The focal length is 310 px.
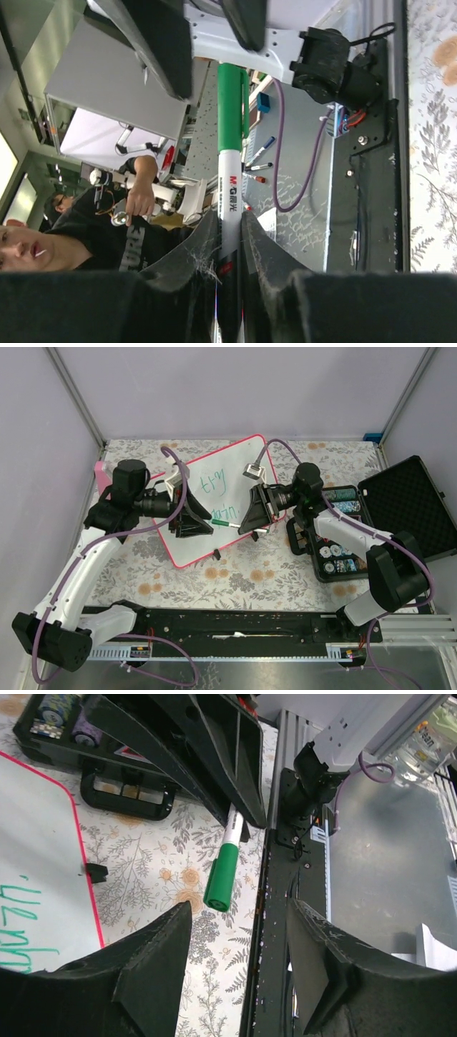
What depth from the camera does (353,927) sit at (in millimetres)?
545

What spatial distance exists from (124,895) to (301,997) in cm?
37.7

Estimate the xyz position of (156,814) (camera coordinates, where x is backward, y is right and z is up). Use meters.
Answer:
(-0.499, -0.114, 0.082)

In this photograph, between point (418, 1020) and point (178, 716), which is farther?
point (178, 716)

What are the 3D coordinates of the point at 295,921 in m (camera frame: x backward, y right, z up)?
(-0.118, 0.026, -0.022)

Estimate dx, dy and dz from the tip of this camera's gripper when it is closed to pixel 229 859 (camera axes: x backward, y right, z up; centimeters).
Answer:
(-1.6, -0.5, 2.3)

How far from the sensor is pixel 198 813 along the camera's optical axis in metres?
0.548

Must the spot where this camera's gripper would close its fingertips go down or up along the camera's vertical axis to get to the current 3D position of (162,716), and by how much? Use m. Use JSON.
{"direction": "up", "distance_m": 0.112}

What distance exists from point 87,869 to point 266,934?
27.7cm

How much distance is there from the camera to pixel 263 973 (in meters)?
0.455

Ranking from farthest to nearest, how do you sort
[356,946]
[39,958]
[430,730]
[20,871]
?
[430,730] → [20,871] → [39,958] → [356,946]

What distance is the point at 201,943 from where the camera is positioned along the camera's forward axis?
0.447 m

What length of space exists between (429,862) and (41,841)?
0.776 m

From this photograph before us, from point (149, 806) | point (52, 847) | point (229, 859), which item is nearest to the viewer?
point (229, 859)

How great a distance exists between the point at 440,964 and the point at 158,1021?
2.045 ft

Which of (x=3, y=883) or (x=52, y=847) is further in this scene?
(x=52, y=847)

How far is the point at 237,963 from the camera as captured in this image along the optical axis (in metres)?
0.452

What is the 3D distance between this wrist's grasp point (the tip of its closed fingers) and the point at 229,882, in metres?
0.014

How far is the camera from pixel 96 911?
0.421 meters

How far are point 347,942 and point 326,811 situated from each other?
23.80 inches

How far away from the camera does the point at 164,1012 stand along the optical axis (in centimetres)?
9.9

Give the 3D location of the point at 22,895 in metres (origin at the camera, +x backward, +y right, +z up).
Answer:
(-0.311, -0.204, -0.030)

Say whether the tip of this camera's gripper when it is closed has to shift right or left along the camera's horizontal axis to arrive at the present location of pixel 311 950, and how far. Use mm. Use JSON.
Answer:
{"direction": "right", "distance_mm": 20}

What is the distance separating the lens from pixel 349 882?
1.939 feet

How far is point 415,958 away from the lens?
1.821 feet

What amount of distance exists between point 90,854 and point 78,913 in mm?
115

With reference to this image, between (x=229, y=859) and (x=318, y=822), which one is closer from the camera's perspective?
(x=229, y=859)
